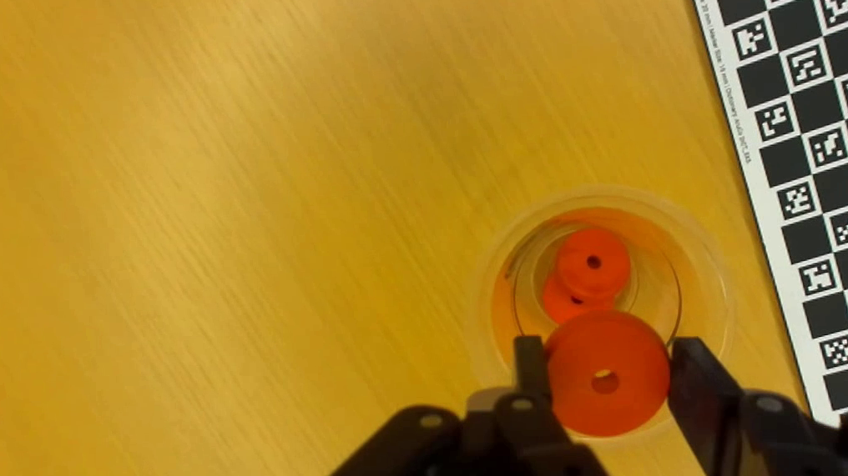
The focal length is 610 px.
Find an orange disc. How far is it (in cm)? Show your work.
Location: (609, 367)
Opposite edges: (600, 311), (618, 434)
Size in the image = √((618 - 600)² + (434 - 311)²) = 124 px
Actual size ≈ 3.5 cm
Distance from the camera = focal length × actual size / size in the image = 610 × 3.5 / 124 = 17.2 cm
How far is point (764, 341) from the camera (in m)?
0.32
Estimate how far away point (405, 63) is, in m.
0.32
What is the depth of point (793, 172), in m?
0.30
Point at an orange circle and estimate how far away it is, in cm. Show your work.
Location: (591, 257)
Opposite edges: (556, 264), (629, 264)
Size in the image = 629 - 556 = 73 px
Actual size ≈ 3.6 cm
Distance from the camera = focal length × actual size / size in the image = 610 × 3.6 / 73 = 30.1 cm
